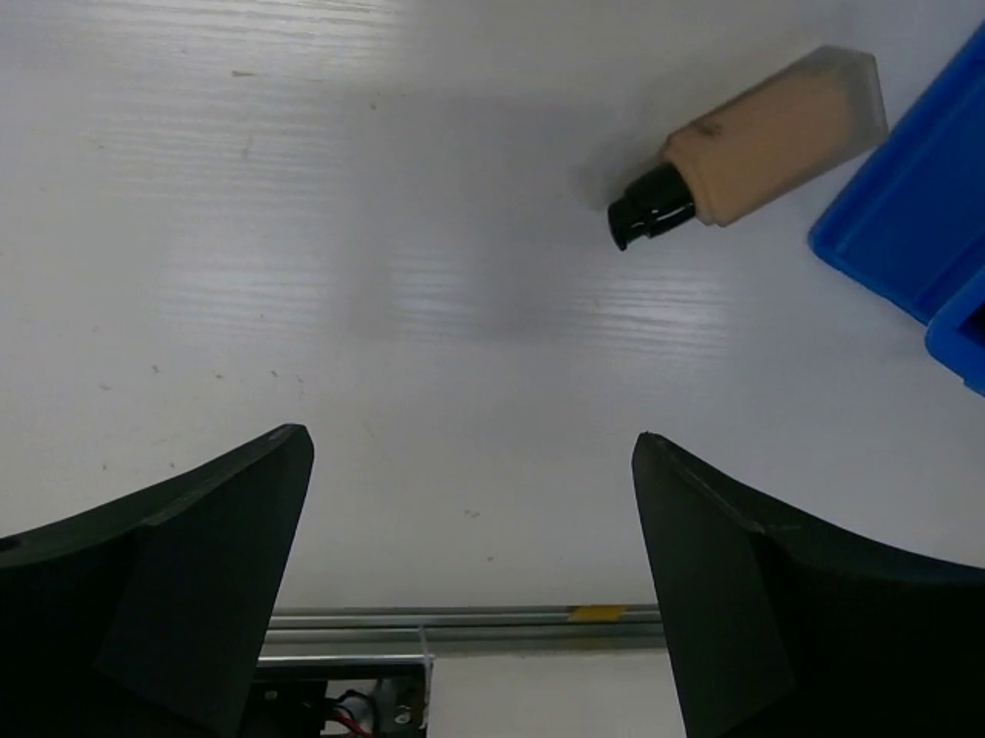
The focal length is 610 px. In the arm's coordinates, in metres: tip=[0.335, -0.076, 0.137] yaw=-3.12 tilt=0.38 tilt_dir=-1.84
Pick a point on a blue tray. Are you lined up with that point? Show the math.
Blue tray: at (904, 229)
Spot straight below the gripper: (448, 268)
Error right in the image ~ 0.168 m
Error up in the image ~ 0.025 m
Image right, in the arm's axes = (cos(yaw), sin(yaw)) = (cos(-3.12), sin(-3.12)) = (-1.000, -0.022)
Image up, in the arm's axes = (-sin(yaw), cos(yaw)) = (0.022, -1.000)
Move = error right * image right + error up * image up = 0.168 * (-1.000, -0.022) + 0.025 * (0.022, -1.000) = (-0.167, -0.029) m
New position = tip + move = (0.335, -0.076) + (-0.167, -0.029) = (0.168, -0.105) m
Distance to move = sqrt((-0.167)**2 + (-0.029)**2) = 0.169 m
Lined up (within 0.02 m)? 0.169 >= 0.02, so no
